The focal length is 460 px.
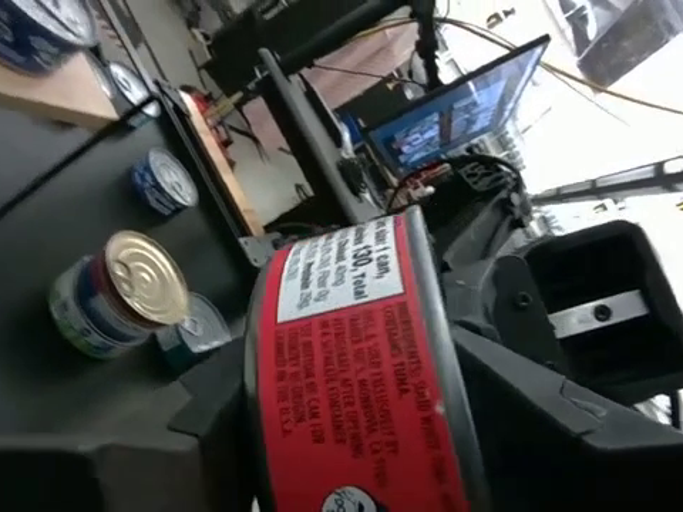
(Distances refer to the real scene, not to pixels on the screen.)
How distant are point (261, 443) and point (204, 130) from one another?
859mm

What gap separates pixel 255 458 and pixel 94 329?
12.90 inches

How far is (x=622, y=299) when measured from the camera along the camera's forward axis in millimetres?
171

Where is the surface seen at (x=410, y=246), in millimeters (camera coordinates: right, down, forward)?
(12, -2, 84)

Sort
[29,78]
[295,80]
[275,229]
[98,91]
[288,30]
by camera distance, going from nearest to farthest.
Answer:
1. [29,78]
2. [98,91]
3. [275,229]
4. [295,80]
5. [288,30]

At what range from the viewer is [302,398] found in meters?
0.071

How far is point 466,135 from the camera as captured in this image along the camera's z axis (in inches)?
51.96

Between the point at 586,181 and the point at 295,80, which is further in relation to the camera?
the point at 586,181

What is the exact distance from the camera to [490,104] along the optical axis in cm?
118.7

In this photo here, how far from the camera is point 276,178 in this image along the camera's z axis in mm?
3825

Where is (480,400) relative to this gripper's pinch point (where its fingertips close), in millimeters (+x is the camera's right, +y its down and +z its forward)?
(20, 5, -30)

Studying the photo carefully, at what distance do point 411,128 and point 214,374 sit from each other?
105.4cm

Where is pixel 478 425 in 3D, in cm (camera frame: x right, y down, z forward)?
(2.3, 2.9, 7.9)

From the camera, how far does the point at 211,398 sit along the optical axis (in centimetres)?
6.7

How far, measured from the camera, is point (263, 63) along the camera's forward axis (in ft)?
3.417

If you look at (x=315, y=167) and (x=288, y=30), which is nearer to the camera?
(x=315, y=167)

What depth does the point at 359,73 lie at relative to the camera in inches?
146.09

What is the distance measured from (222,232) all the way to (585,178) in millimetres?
3884

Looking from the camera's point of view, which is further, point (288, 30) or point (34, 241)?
point (288, 30)

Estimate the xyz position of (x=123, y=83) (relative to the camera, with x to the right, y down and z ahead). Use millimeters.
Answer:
(-286, -226, 586)

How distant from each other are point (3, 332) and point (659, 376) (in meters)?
0.380

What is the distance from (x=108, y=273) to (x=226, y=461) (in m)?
0.321

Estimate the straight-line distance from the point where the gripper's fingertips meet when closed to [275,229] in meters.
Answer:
0.854

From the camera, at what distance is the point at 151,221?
0.549 meters

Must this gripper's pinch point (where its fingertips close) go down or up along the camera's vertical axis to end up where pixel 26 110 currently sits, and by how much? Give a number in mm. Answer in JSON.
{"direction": "up", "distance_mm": 100}

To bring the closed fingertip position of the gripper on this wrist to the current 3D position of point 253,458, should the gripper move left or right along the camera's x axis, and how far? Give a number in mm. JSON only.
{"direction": "left", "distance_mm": 18}

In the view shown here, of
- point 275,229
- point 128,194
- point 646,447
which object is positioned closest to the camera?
point 646,447
